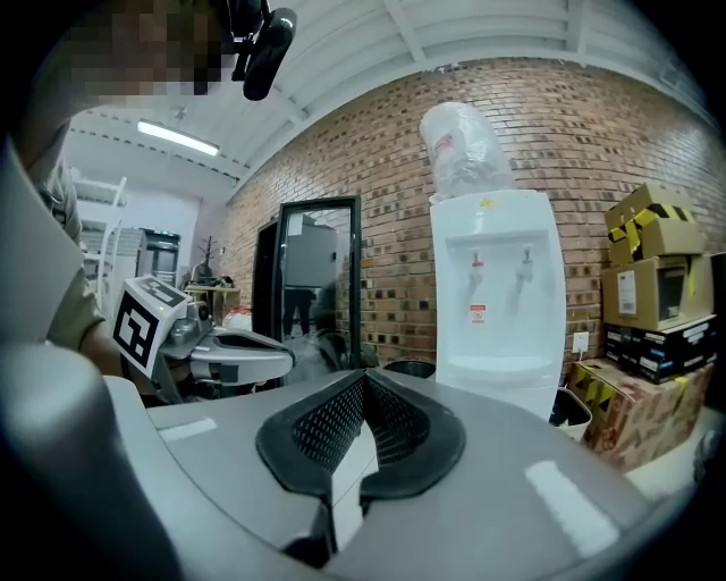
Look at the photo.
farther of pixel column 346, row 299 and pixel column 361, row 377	Pixel column 346, row 299
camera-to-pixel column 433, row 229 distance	0.390 m
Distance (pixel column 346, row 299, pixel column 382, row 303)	0.295 m
